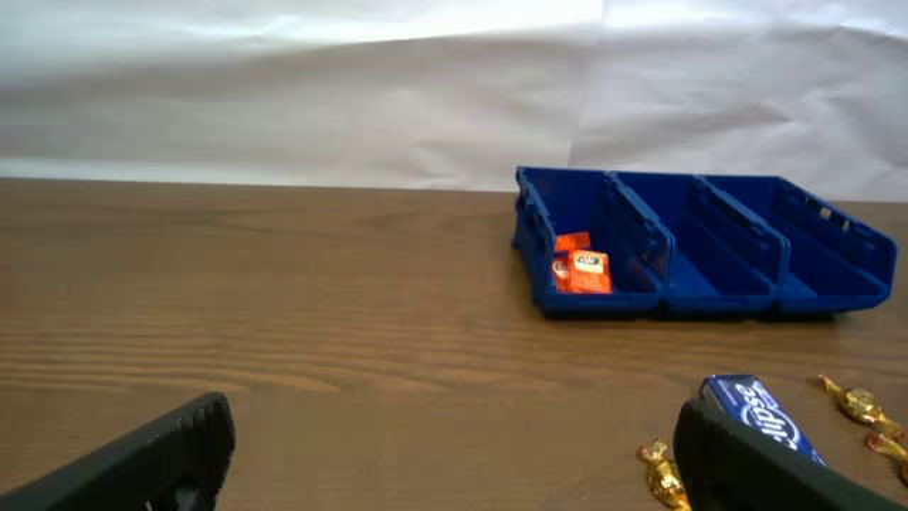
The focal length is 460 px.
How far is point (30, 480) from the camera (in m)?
0.253
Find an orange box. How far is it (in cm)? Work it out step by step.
Pixel: (588, 263)
Opposite edges: (569, 271), (609, 271)
Apparent size = 609 − 569 = 40 px
True size ≈ 3.5 cm
Depth = focal length × true size / apparent size = 460 × 3.5 / 40 = 40.2 cm
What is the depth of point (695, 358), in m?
0.367
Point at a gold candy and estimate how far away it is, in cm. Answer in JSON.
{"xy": [663, 477], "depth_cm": 27.0}
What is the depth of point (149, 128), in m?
0.563
